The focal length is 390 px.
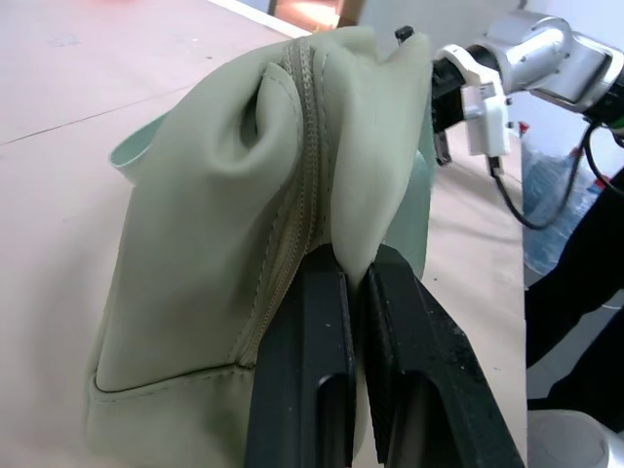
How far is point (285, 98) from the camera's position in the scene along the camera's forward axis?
85 mm

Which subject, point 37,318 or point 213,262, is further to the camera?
point 37,318

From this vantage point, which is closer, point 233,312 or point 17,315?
point 233,312

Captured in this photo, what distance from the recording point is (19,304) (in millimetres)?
172

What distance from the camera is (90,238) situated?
21.1cm

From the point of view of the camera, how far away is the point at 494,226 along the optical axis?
13.66 inches

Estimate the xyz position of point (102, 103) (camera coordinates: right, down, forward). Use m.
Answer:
(-0.183, -0.112, 0.324)

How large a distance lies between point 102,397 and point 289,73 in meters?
0.10

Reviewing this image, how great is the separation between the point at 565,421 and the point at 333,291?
41.8 cm

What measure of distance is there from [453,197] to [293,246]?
30.5 cm

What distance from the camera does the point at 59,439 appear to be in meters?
0.13

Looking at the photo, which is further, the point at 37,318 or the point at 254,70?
the point at 37,318

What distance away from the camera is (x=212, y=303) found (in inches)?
3.63

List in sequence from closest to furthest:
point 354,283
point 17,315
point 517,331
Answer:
1. point 354,283
2. point 17,315
3. point 517,331

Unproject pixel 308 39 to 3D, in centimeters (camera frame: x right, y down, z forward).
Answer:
(-0.2, -4.8, 9.5)

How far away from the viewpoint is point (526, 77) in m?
0.34

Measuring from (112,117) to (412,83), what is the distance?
29.4cm

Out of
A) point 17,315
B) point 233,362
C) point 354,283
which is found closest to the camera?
point 354,283

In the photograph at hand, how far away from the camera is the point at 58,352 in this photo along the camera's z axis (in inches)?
6.27

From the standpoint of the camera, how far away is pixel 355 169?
3.06 inches

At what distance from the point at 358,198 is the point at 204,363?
5.9 cm

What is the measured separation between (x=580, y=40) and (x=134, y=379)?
0.43 m

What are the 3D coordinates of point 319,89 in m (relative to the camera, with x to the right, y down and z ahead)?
(0.001, -0.033, 0.087)
